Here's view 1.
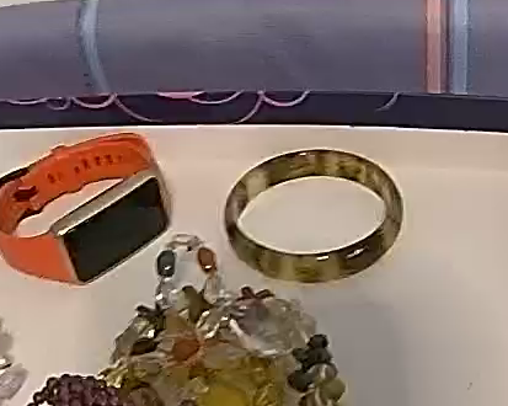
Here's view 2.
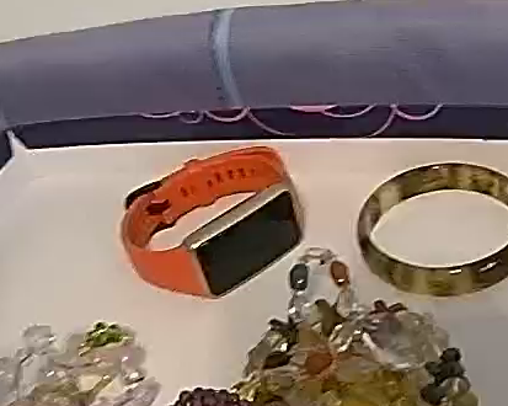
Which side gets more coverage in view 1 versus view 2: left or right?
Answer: Right.
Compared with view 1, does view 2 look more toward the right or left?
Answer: Left.
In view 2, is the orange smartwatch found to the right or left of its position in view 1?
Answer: Right.
